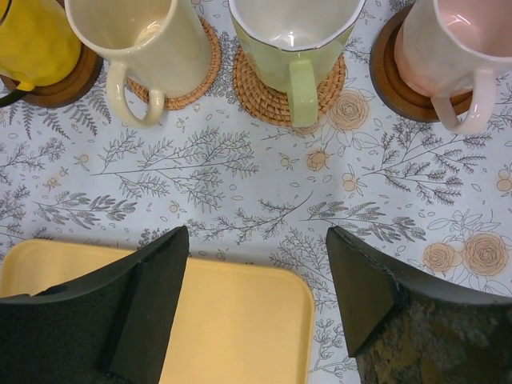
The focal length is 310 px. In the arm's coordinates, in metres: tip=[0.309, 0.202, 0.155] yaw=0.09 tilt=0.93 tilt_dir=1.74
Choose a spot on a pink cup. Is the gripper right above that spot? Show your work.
Pink cup: at (454, 43)
Spot straight below the gripper: (274, 223)
Gap right in the picture ≈ 0.118 m
Gap up in the picture ≈ 0.118 m
Picture right, in the arm's axes = (cos(yaw), sin(yaw)) = (cos(0.09), sin(0.09)) = (0.996, 0.090)
Picture up, in the arm's axes = (-sin(yaw), cos(yaw)) = (-0.090, 0.996)
Move = gap right * picture right + gap up * picture up = 0.118 * (0.996, 0.090) + 0.118 * (-0.090, 0.996) = (0.107, 0.128) m
Target = tip + move = (0.309, 0.202) + (0.107, 0.128) = (0.416, 0.330) m
Distance to move = sqrt(0.107^2 + 0.128^2) = 0.167 m
Lined up (within 0.02 m)? 0.167 >= 0.02, so no
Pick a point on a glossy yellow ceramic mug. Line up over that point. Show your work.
Glossy yellow ceramic mug: at (40, 46)
Spot straight below the gripper: (274, 223)
Gap right in the picture ≈ -0.194 m
Gap up in the picture ≈ 0.150 m
Picture right, in the arm's axes = (cos(yaw), sin(yaw)) = (cos(0.09), sin(0.09)) = (0.996, 0.090)
Picture up, in the arm's axes = (-sin(yaw), cos(yaw)) = (-0.090, 0.996)
Move = gap right * picture right + gap up * picture up = -0.194 * (0.996, 0.090) + 0.150 * (-0.090, 0.996) = (-0.207, 0.132) m
Target = tip + move = (0.309, 0.202) + (-0.207, 0.132) = (0.102, 0.334) m
Distance to move = sqrt((-0.207)^2 + 0.132^2) = 0.246 m
Lined up already (within 0.02 m)? 0.246 >= 0.02, so no
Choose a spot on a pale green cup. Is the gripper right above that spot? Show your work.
Pale green cup: at (292, 39)
Spot straight below the gripper: (274, 223)
Gap right in the picture ≈ 0.017 m
Gap up in the picture ≈ 0.171 m
Picture right, in the arm's axes = (cos(yaw), sin(yaw)) = (cos(0.09), sin(0.09)) = (0.996, 0.090)
Picture up, in the arm's axes = (-sin(yaw), cos(yaw)) = (-0.090, 0.996)
Move = gap right * picture right + gap up * picture up = 0.017 * (0.996, 0.090) + 0.171 * (-0.090, 0.996) = (0.002, 0.172) m
Target = tip + move = (0.309, 0.202) + (0.002, 0.172) = (0.311, 0.374) m
Distance to move = sqrt(0.002^2 + 0.172^2) = 0.172 m
Lined up (within 0.02 m)? 0.172 >= 0.02, so no
